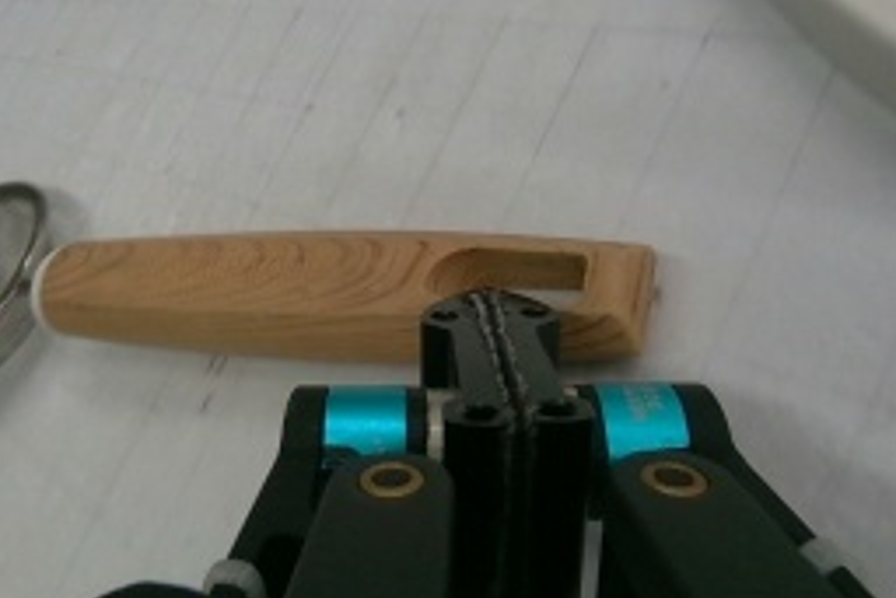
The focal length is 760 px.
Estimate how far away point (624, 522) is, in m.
0.066
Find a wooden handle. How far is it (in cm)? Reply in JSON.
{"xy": [288, 295], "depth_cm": 11.7}
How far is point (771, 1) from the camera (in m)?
0.115
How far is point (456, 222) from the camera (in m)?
0.132
